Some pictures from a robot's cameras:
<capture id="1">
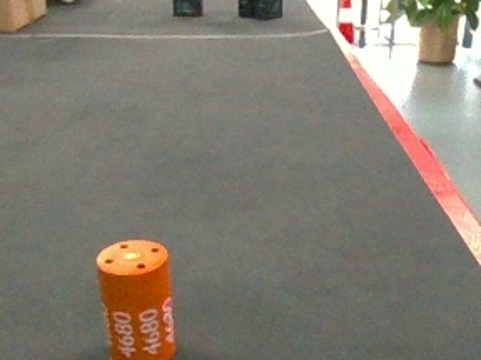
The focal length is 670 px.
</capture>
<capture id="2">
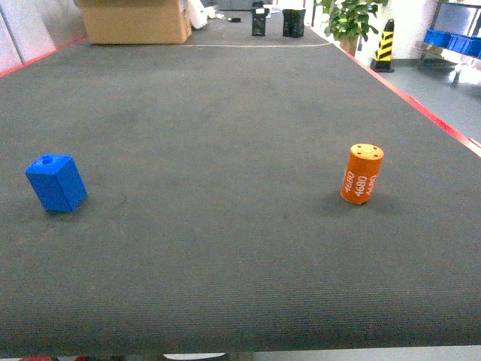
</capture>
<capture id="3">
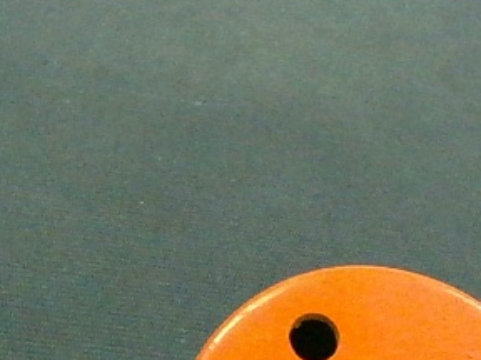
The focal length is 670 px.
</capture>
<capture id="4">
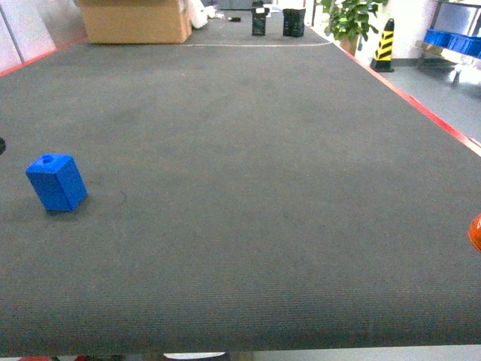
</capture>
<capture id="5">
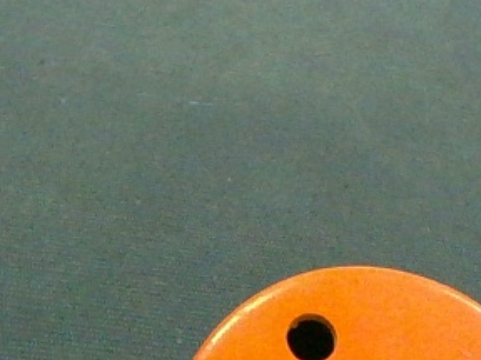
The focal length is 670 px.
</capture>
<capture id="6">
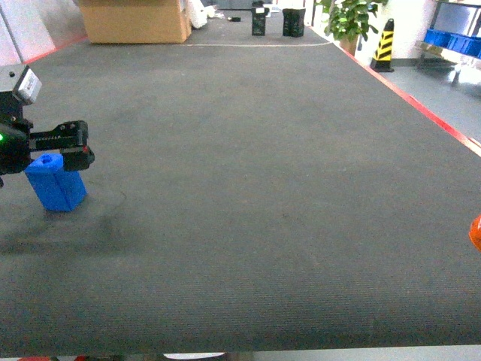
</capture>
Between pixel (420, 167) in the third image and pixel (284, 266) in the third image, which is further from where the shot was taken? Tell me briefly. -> Pixel (420, 167) in the third image, I'd say.
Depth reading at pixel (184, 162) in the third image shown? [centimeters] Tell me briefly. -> Looks like 33.9 cm.
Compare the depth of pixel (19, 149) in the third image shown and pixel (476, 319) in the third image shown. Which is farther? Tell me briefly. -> I think pixel (19, 149) in the third image shown.
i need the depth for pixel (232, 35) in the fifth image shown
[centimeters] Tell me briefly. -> Depth: 44.0 cm.
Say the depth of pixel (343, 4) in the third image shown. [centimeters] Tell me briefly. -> Pixel (343, 4) in the third image shown sits about 49.7 cm away.
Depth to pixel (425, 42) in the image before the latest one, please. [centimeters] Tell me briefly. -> I'd estimate 47.3 cm.
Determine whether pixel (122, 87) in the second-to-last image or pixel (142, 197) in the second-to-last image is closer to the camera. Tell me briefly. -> The closer one is pixel (142, 197) in the second-to-last image.
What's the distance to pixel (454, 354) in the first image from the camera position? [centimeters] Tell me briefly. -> Approximately 44.8 cm.
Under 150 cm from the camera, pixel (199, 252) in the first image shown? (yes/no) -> Yes.
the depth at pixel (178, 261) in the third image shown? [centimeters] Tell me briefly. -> Pixel (178, 261) in the third image shown sits about 29.1 cm away.
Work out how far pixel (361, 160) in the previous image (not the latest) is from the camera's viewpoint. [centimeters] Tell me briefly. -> I'd estimate 36.1 cm.
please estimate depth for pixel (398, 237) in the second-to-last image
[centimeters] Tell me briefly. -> The camera is 32.1 cm from pixel (398, 237) in the second-to-last image.
